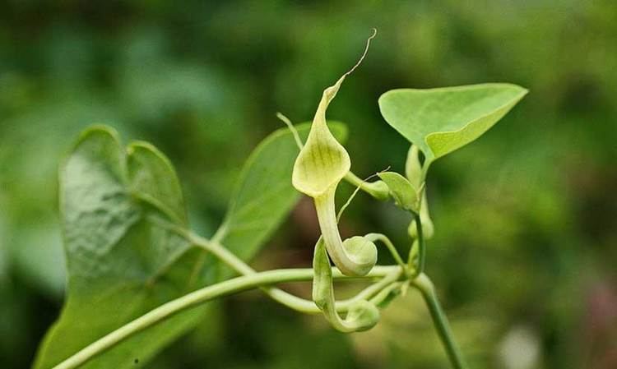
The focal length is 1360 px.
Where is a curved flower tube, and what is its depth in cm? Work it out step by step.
Location: (324, 185)
Opposite edges: (324, 89), (347, 274)
Span in pixels = √((347 − 324)² + (274 − 89)²) = 186 px
Physical span ≈ 3.2 cm
Depth = focal length × physical span / span in pixels = 1360 × 3.2 / 186 = 23.4 cm
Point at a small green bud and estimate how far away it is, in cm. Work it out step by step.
Location: (326, 294)
Opposite edges: (316, 244), (357, 331)
Span in pixels = √((357 − 316)² + (331 − 244)²) = 96 px
Physical span ≈ 1.7 cm
Depth = focal length × physical span / span in pixels = 1360 × 1.7 / 96 = 24.1 cm
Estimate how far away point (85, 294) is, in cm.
33.0
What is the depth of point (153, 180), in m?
0.338
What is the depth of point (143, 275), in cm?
33.9
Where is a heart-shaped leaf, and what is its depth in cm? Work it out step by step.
Location: (447, 114)
Opposite edges: (386, 121), (526, 93)
Span in pixels = √((526 − 386)² + (121 − 93)²) = 143 px
Physical span ≈ 3.0 cm
Depth = focal length × physical span / span in pixels = 1360 × 3.0 / 143 = 28.5 cm
